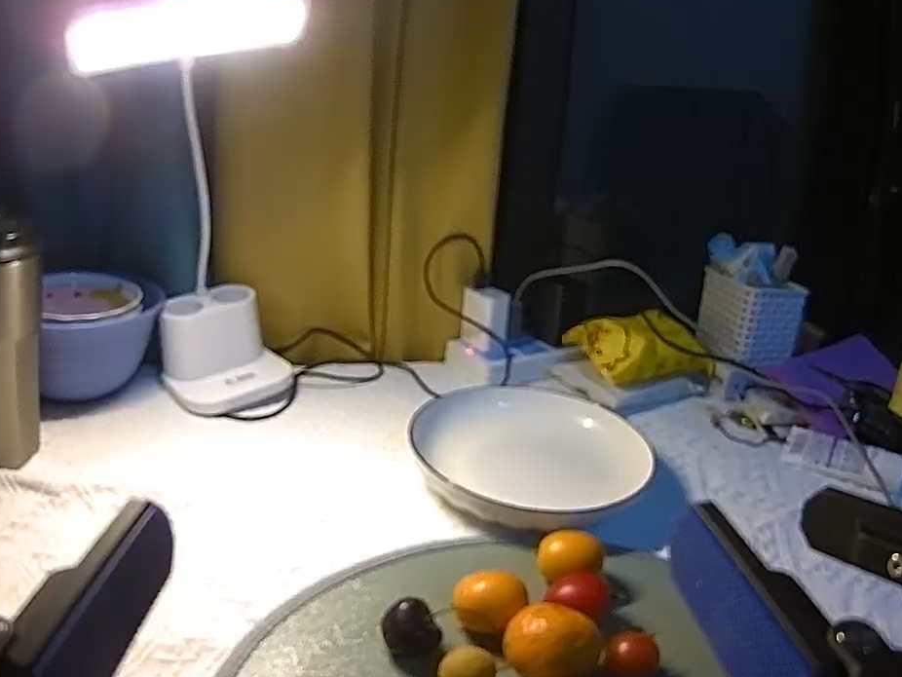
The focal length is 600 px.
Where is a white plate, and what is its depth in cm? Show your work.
Position in the image: (516, 457)
Endpoints: (412, 448), (654, 469)
Apparent size = sqrt((654 - 412)^2 + (469 - 448)^2) = 243 px
Actual size: about 17.3 cm
Distance from the camera = focal length * actual size / apparent size = 600 * 17.3 / 243 = 42.7 cm
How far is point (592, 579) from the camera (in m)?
0.279
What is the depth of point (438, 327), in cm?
61.0
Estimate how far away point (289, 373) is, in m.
0.509
